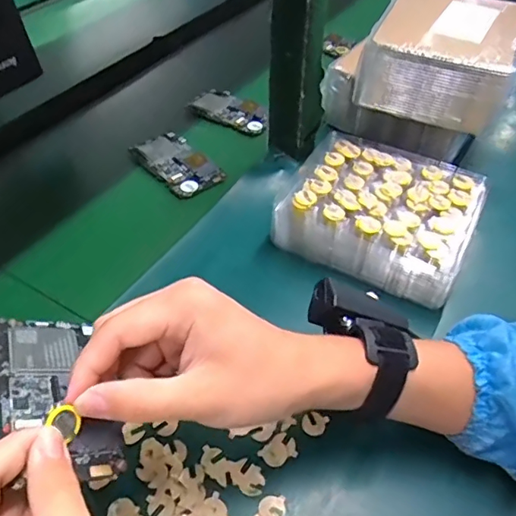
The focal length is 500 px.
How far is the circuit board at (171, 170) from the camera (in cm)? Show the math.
Opposite edges: (129, 149), (225, 178)
Real size ~ 12.1 cm
Size in the image = sqrt((225 - 129)**2 + (178 - 149)**2) = 100 px
Depth = focal length * real size / size in the image = 500 * 12.1 / 100 = 60.5 cm
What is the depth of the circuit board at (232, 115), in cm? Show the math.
Opposite edges: (194, 99), (267, 127)
Real size ~ 10.7 cm
Size in the image = sqrt((267 - 194)**2 + (127 - 99)**2) = 78 px
Depth = focal length * real size / size in the image = 500 * 10.7 / 78 = 68.6 cm
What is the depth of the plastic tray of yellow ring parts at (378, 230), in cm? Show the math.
Opposite edges: (277, 198), (461, 264)
Real size ~ 19.4 cm
Size in the image = sqrt((461 - 277)**2 + (264 - 198)**2) = 195 px
Depth = focal length * real size / size in the image = 500 * 19.4 / 195 = 49.7 cm
